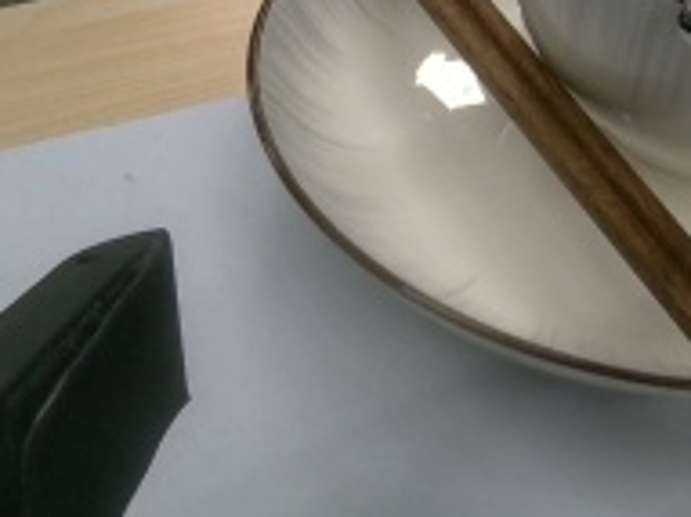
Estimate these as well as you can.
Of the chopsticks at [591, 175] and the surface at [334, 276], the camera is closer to the chopsticks at [591, 175].
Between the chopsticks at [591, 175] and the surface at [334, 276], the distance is 0.062 m.
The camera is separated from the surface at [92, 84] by 0.255 m.
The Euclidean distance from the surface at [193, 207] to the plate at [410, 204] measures 0.052 m.
